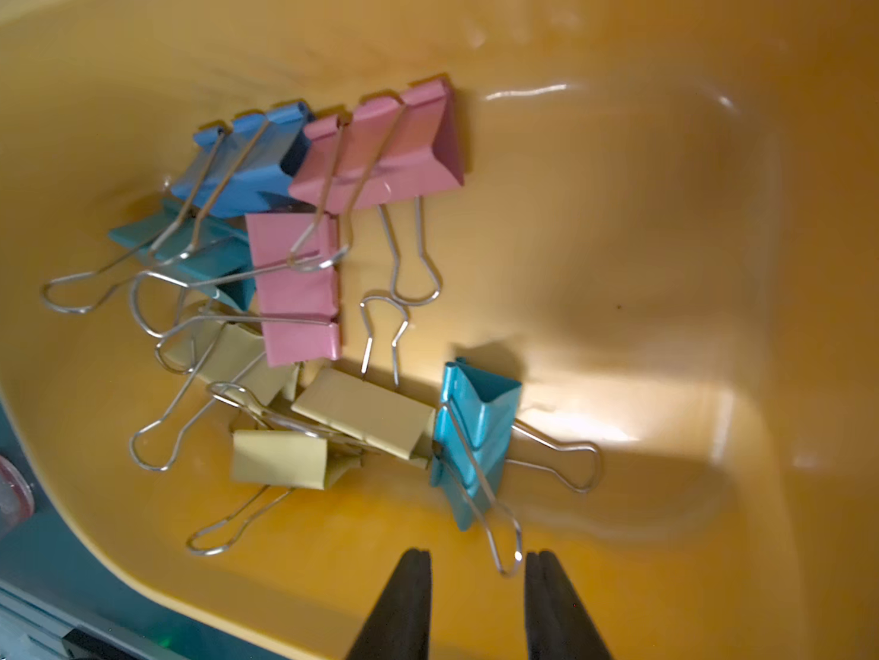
1. am i left of the pink clip at column 419, row 167
no
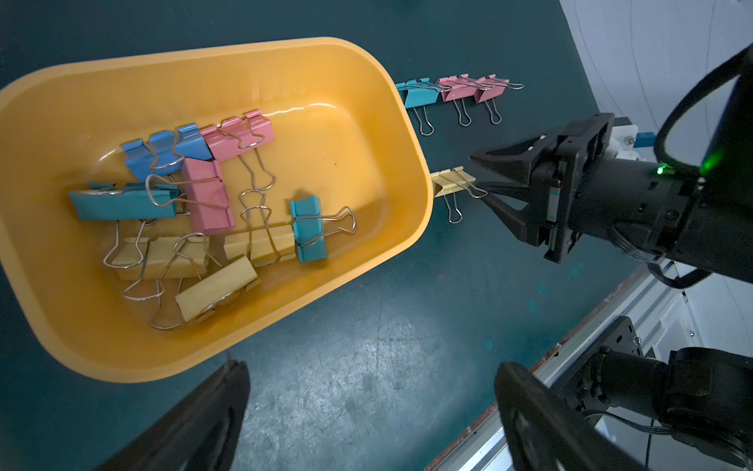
2. am i left of the yellow tray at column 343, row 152
no
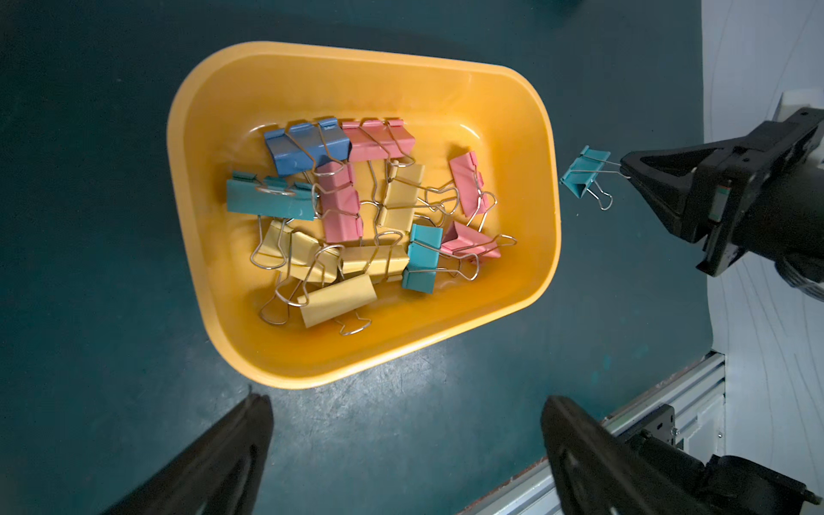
3. am i left of the yellow tray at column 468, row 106
yes
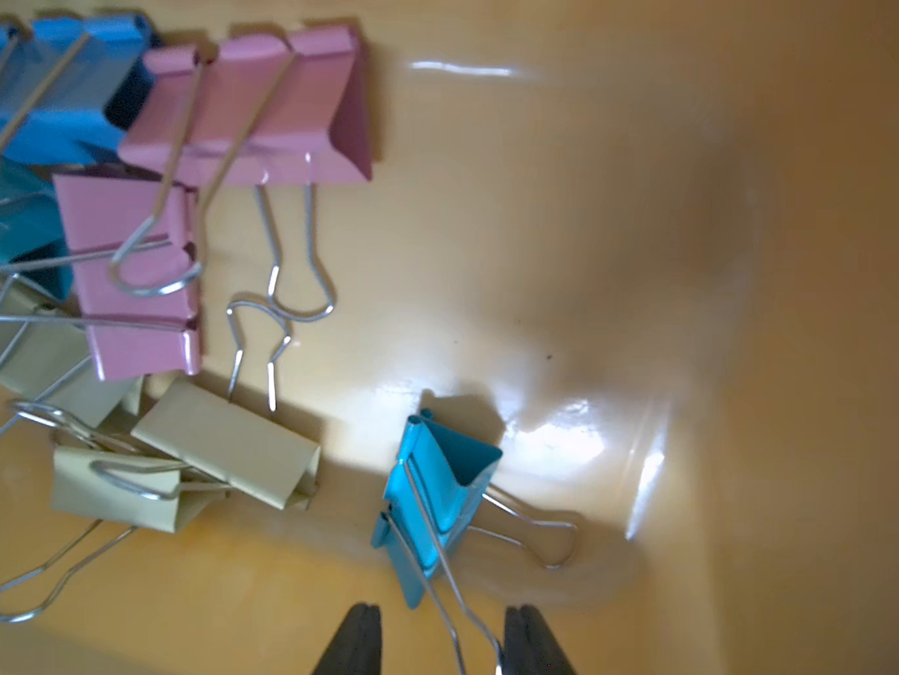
4. am i left of the blue clip at column 74, row 128
no
